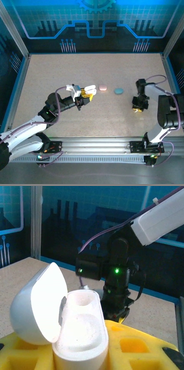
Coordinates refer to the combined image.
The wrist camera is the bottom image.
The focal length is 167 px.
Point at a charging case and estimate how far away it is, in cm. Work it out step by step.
Location: (76, 336)
Edge pixels: (24, 286), (106, 356)
Apparent size = √((106 - 24)² + (356 - 286)²) = 108 px
Actual size ≈ 3.8 cm
Depth = focal length × actual size / apparent size = 167 × 3.8 / 108 = 5.9 cm
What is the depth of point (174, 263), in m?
0.643
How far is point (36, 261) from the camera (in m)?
0.845
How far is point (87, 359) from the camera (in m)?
0.053
